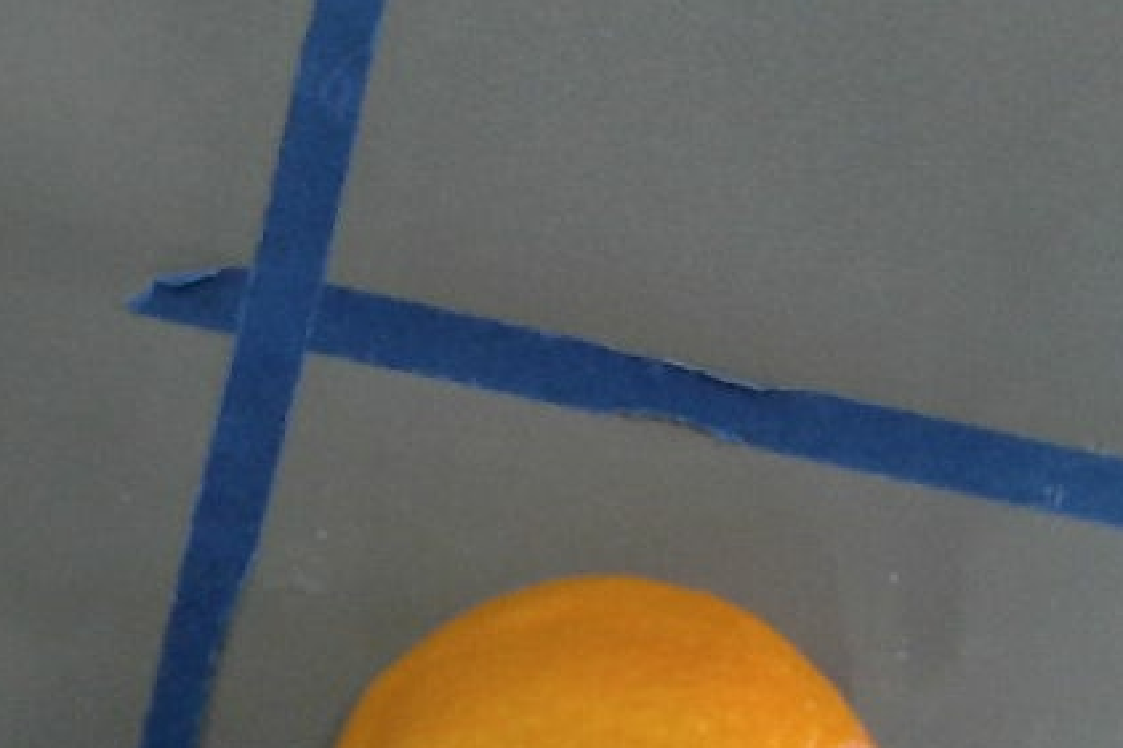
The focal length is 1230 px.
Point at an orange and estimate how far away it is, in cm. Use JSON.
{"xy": [584, 712], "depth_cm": 13.2}
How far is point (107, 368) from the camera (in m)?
0.172
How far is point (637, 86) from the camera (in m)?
0.174
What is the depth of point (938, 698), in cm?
17.7
